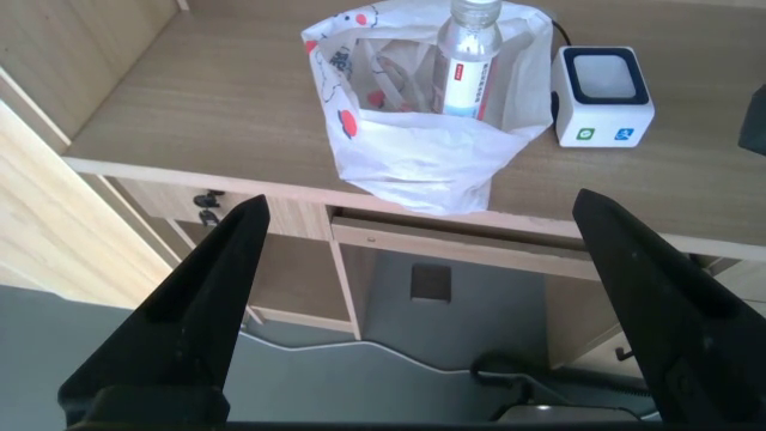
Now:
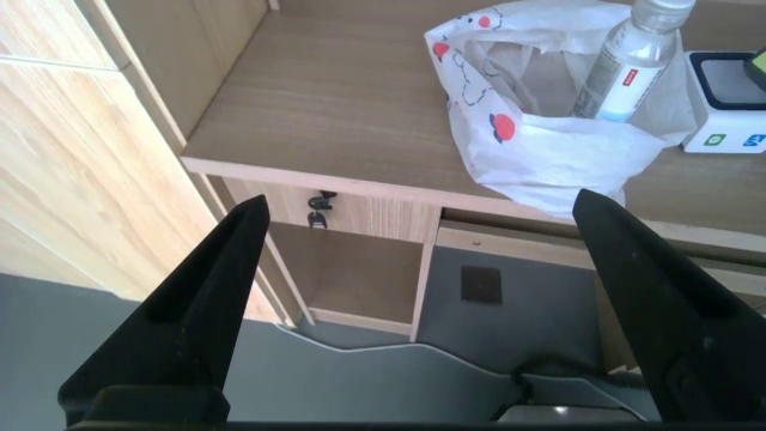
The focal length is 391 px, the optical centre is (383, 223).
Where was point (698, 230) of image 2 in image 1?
[562, 223]
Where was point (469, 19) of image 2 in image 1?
[346, 17]
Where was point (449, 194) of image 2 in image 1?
[321, 191]
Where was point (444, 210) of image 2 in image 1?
[333, 207]
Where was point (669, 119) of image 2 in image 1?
[533, 113]
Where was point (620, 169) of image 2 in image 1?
[476, 163]
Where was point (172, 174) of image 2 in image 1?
[63, 173]
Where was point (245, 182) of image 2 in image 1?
[138, 182]
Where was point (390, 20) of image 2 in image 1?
[298, 20]
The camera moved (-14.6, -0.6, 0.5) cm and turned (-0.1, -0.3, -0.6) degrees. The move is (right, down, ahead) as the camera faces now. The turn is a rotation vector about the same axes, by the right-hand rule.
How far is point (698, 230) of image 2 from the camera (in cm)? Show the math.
Same point in image 1: (562, 223)
Lens distortion: small
With the camera's turn undone = (562, 223) rotated by (0.1, 0.3, 0.6) degrees = (564, 224)
Shift in x = 564 - 698 = -134 px
Pixels from centre = 564 - 383 = 181 px
Depth = (focal length * move right - pixels from centre * move ahead) / shift = (391 * (-14.6) - 181 * 0.5) / (-134) = (-5708.6 - 90.5) / (-134) = -5799.1 / (-134) = 43.3 cm
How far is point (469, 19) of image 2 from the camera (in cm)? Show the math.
Same point in image 1: (346, 17)
Lens distortion: small
With the camera's turn undone = (346, 17) rotated by (0.1, 0.3, 0.6) degrees = (350, 16)
Shift in x = 350 - 469 = -119 px
Pixels from centre = 350 - 383 = -33 px
Depth = (focal length * move right - pixels from centre * move ahead) / shift = (391 * (-14.6) - (-33) * 0.5) / (-119) = (-5708.6 - (-16.5)) / (-119) = -5692.1 / (-119) = 47.8 cm
